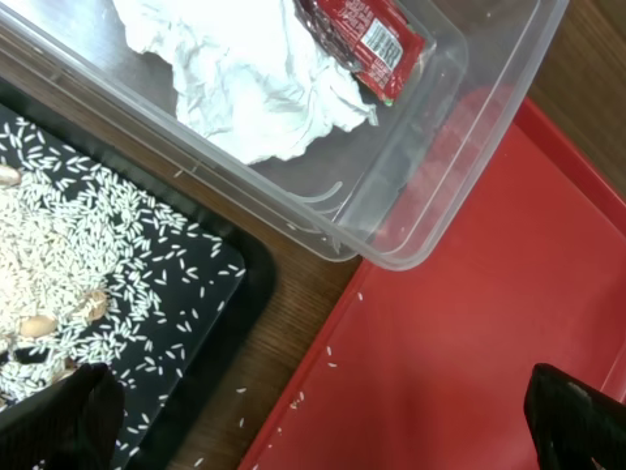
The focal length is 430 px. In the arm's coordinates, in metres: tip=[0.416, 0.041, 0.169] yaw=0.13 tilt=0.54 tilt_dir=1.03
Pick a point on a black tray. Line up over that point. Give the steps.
Black tray: at (213, 307)
Going straight down, the gripper lands at: (222, 278)
Offset right in the image ~ -0.005 m
Offset up in the image ~ -0.018 m
Image right, in the arm's axes = (cos(yaw), sin(yaw)) = (cos(0.13), sin(0.13)) = (0.992, 0.130)
Image up, in the arm's axes = (-sin(yaw), cos(yaw)) = (-0.130, 0.992)
Move = offset right * image right + offset up * image up = -0.005 * (0.992, 0.130) + (-0.018) * (-0.130, 0.992) = (-0.003, -0.019) m
New position = tip + move = (0.416, 0.041) + (-0.003, -0.019) = (0.413, 0.022) m
Distance to move = sqrt((-0.003)**2 + (-0.019)**2) = 0.019 m
Already lined up (within 0.02 m)? 0.019 < 0.02, so yes
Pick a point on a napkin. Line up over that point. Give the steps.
Napkin: at (253, 90)
Going straight down, the gripper lands at: (222, 278)
Offset right in the image ~ 0.017 m
Offset up in the image ~ 0.111 m
Image right, in the arm's axes = (cos(yaw), sin(yaw)) = (cos(0.13), sin(0.13)) = (0.992, 0.130)
Image up, in the arm's axes = (-sin(yaw), cos(yaw)) = (-0.130, 0.992)
Move = offset right * image right + offset up * image up = 0.017 * (0.992, 0.130) + 0.111 * (-0.130, 0.992) = (0.002, 0.112) m
New position = tip + move = (0.416, 0.041) + (0.002, 0.112) = (0.418, 0.153) m
Distance to move = sqrt(0.002**2 + 0.112**2) = 0.112 m
Already lined up (within 0.02 m)? 0.112 >= 0.02, so no
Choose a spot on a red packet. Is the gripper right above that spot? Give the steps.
Red packet: at (361, 31)
Going straight down, the gripper lands at: (222, 278)
Offset right in the image ~ 0.083 m
Offset up in the image ~ 0.154 m
Image right, in the arm's axes = (cos(yaw), sin(yaw)) = (cos(0.13), sin(0.13)) = (0.992, 0.130)
Image up, in the arm's axes = (-sin(yaw), cos(yaw)) = (-0.130, 0.992)
Move = offset right * image right + offset up * image up = 0.083 * (0.992, 0.130) + 0.154 * (-0.130, 0.992) = (0.062, 0.164) m
New position = tip + move = (0.416, 0.041) + (0.062, 0.164) = (0.478, 0.205) m
Distance to move = sqrt(0.062**2 + 0.164**2) = 0.175 m
Lined up (within 0.02 m)? 0.175 >= 0.02, so no
